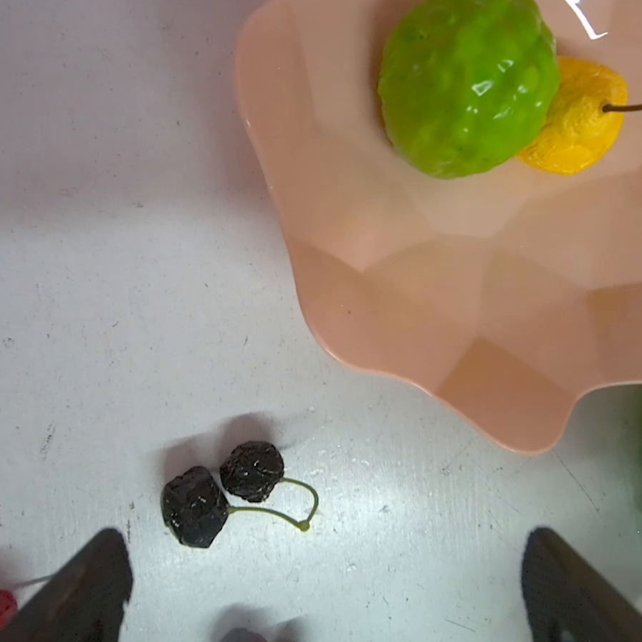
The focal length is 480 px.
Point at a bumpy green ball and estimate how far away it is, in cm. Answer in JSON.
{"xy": [471, 68], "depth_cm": 18.4}
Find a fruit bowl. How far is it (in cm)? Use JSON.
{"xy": [509, 286], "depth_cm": 25.2}
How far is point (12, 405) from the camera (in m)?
0.212
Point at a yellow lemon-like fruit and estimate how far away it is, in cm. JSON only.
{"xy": [580, 130], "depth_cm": 21.5}
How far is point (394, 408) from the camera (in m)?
0.256
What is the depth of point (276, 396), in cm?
24.1
